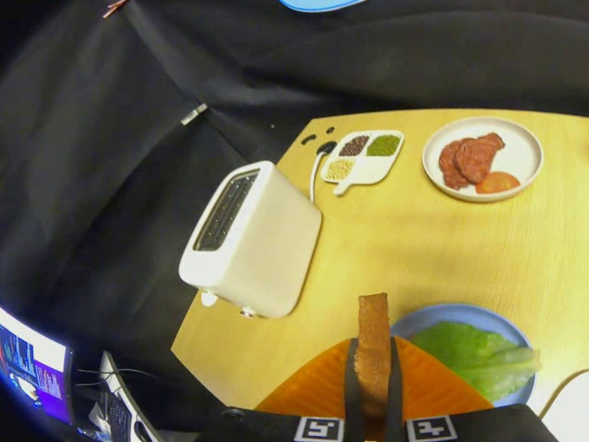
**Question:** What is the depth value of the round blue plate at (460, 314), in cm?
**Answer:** 25.4 cm

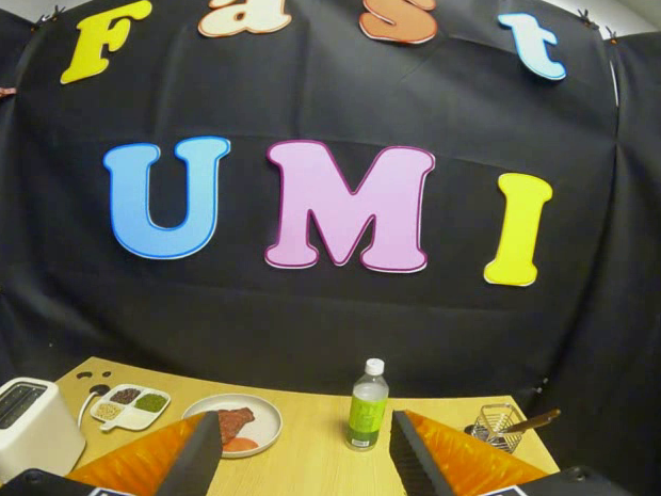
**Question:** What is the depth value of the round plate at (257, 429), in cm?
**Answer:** 58.0 cm

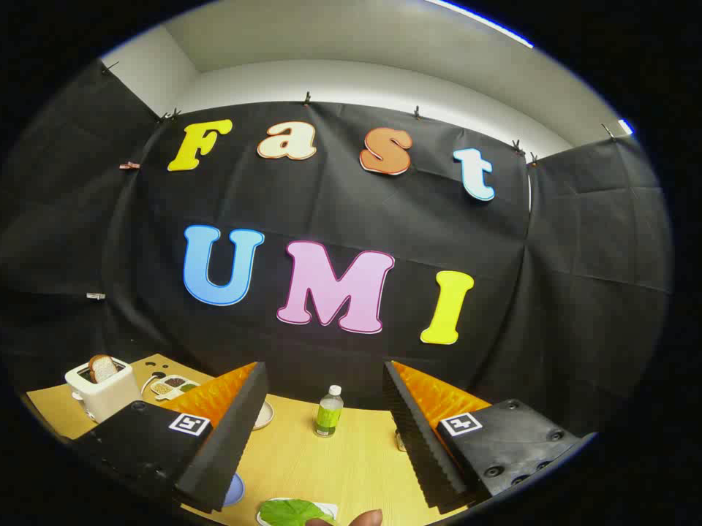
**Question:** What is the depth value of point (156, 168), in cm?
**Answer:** 79.1 cm

